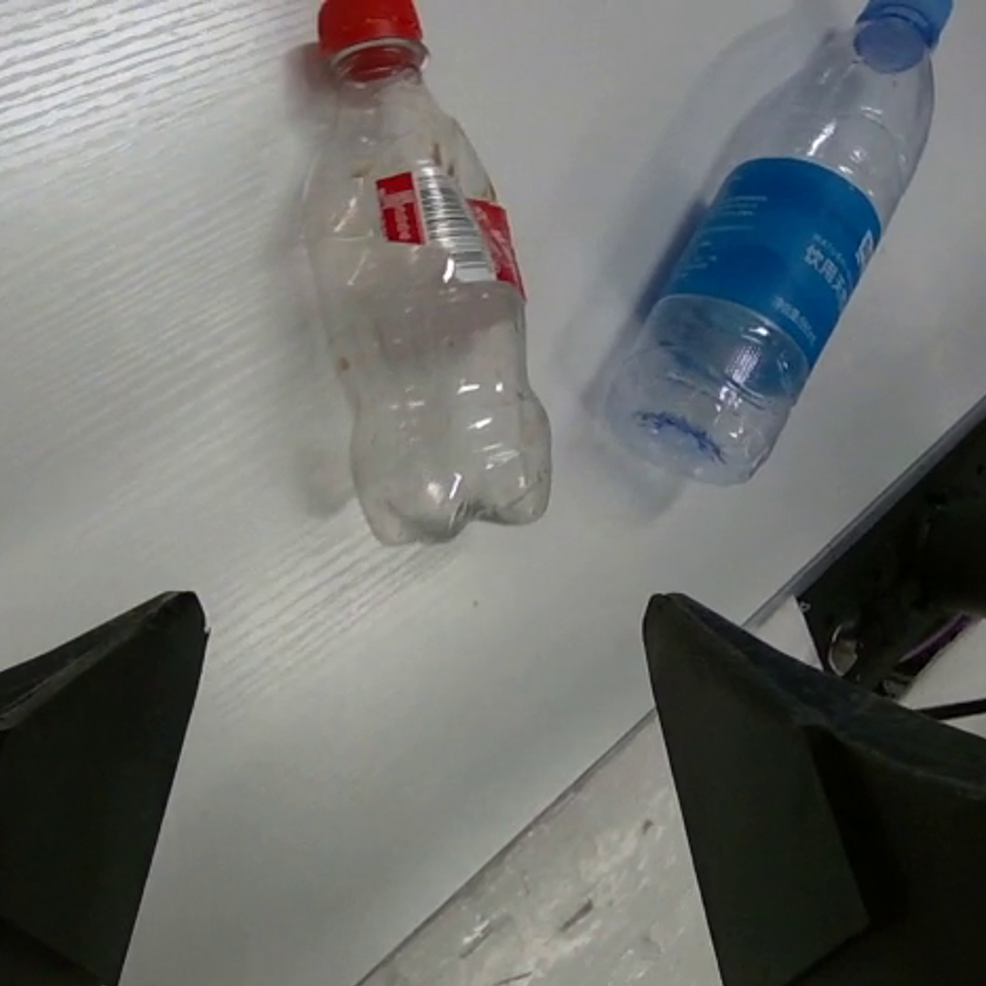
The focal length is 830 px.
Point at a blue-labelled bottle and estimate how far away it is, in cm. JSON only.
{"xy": [704, 395], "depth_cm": 28.4}
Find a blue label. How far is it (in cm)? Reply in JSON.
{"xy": [788, 237], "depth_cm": 28.5}
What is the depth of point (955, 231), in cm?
42.8
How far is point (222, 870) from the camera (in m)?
0.27
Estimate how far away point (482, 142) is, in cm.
28.5
